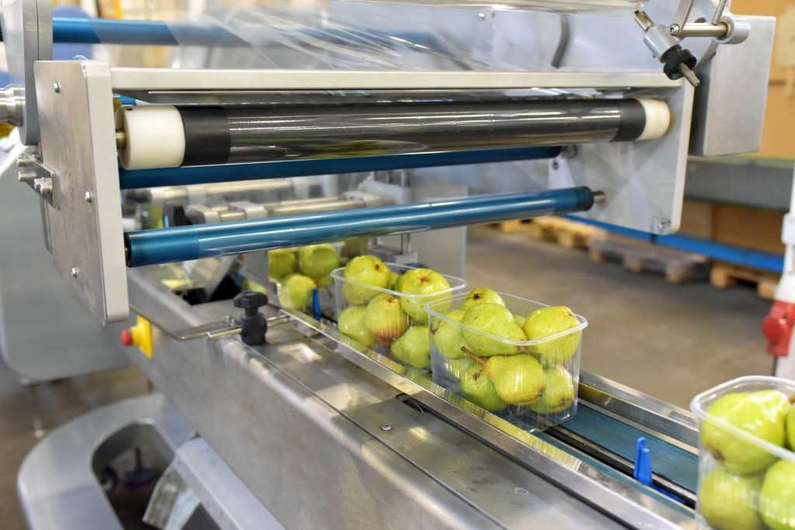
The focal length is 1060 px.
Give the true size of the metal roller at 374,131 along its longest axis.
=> 57.3 cm.
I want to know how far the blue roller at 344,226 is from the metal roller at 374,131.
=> 16.2 cm.
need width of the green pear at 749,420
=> 6.9 cm.
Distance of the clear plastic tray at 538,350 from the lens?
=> 106.4 cm.
